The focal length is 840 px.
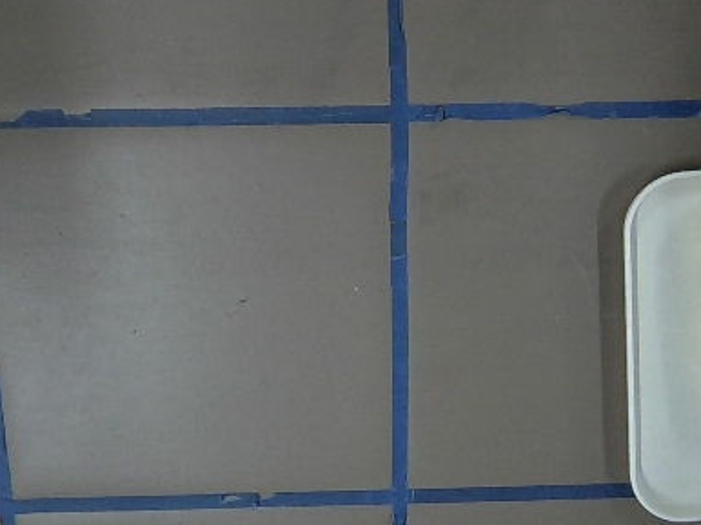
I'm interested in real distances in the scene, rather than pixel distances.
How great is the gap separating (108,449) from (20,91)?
8.64 inches

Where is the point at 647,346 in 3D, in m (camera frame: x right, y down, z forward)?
(0.181, 0.051, 0.510)

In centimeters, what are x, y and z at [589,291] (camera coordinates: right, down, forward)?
(14.4, 1.8, 50.5)

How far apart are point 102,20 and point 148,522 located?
305mm

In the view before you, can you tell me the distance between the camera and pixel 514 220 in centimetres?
49.5

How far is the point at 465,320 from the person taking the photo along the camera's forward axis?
50.9cm

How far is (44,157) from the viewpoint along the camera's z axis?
19.21 inches

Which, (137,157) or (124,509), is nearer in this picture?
(137,157)

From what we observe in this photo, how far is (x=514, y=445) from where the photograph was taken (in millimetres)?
527

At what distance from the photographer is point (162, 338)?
1.682 feet

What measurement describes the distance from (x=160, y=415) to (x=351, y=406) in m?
0.116

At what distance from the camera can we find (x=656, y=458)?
525 millimetres

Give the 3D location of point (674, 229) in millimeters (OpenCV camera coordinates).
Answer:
(192, -19, 494)

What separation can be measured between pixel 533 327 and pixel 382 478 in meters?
0.134

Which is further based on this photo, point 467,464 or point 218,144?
point 467,464

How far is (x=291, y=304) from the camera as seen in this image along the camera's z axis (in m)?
0.507

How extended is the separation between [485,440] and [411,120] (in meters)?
0.203

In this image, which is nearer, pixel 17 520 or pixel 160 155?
pixel 160 155

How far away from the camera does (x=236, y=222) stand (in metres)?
0.496

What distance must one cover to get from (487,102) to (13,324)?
30.8 cm

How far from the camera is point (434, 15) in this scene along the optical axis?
0.468 m
